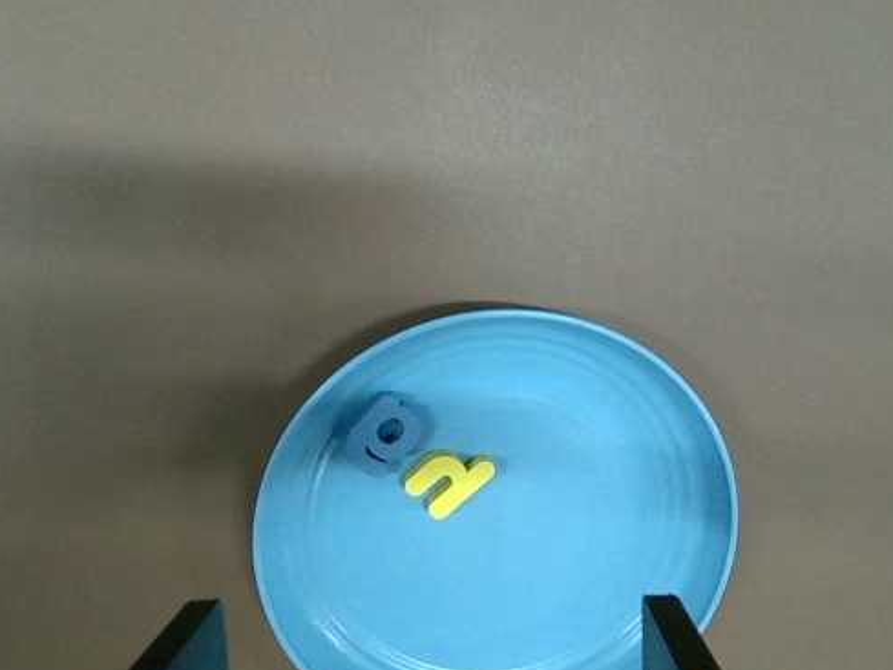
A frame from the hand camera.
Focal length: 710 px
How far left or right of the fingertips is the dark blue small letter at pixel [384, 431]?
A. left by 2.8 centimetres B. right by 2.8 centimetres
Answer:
A.
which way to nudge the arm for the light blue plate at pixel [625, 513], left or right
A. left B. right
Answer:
B.
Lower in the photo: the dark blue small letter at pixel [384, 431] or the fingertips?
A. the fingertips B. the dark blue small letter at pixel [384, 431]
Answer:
A.
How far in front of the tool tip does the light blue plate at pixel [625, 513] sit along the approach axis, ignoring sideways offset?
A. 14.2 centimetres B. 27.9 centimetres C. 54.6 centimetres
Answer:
A.
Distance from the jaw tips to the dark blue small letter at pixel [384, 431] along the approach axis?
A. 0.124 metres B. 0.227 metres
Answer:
A.
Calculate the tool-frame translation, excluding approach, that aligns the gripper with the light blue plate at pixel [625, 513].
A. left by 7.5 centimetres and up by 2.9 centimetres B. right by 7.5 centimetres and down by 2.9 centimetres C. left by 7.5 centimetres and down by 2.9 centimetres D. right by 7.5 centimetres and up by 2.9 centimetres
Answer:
B.
